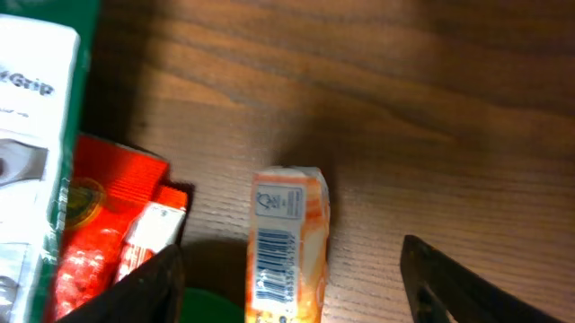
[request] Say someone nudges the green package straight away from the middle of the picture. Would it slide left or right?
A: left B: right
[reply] A
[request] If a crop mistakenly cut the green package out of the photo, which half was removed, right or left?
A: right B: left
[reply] B
